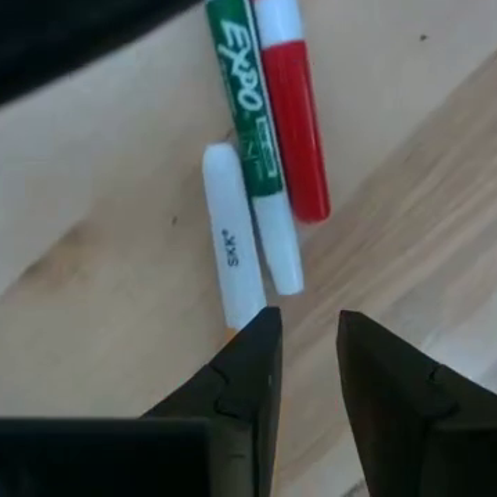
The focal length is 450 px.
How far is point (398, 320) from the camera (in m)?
0.149
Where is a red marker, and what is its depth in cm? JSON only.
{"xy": [278, 21], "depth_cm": 10.8}
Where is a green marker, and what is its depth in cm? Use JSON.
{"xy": [278, 231], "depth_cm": 12.3}
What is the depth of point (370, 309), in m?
0.146
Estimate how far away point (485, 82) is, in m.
0.133
